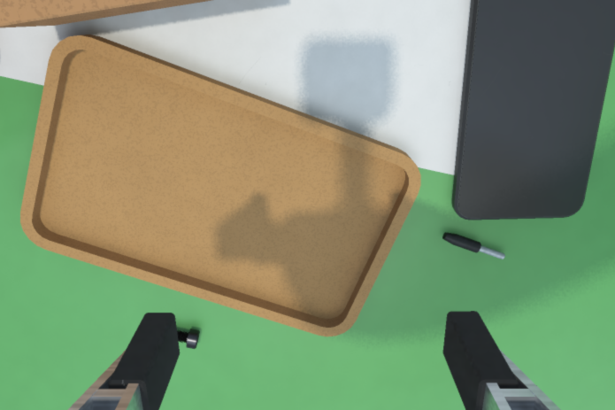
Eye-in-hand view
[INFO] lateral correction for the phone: Right
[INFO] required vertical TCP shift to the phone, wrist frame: Up: 2.7 centimeters
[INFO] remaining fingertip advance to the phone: 17.2 centimeters
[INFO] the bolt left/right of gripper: Left
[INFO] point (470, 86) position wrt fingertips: Right: 8.6 centimeters, up: 3.7 centimeters, forward: 17.1 centimeters
